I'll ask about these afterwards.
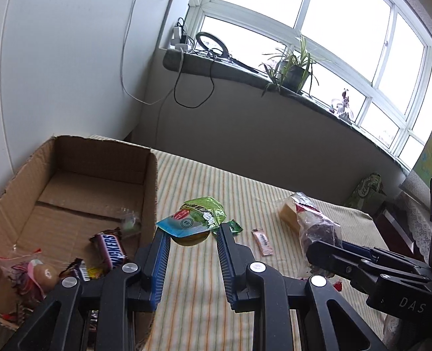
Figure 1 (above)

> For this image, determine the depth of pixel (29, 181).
17.4 cm
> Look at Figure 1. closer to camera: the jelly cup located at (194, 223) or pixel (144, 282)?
pixel (144, 282)
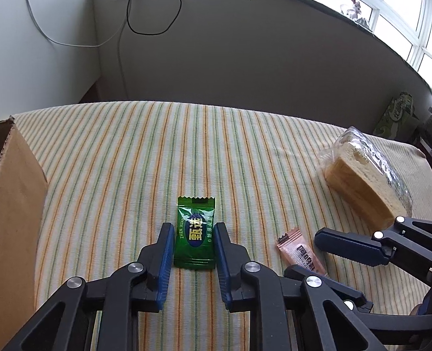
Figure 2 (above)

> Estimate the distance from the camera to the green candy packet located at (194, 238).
11.5 cm
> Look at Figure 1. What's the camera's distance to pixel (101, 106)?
40.1 cm
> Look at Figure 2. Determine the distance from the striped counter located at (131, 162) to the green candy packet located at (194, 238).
8.1 cm
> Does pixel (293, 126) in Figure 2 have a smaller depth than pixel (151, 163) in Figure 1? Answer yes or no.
yes
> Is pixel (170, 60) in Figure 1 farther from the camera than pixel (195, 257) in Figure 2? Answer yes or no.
yes
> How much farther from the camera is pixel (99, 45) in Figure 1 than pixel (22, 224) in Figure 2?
20.2 cm
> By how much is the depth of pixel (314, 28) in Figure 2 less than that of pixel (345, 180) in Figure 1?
46.8 cm
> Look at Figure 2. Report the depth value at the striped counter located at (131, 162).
15.1 cm
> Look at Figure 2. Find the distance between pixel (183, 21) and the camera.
41.6 cm
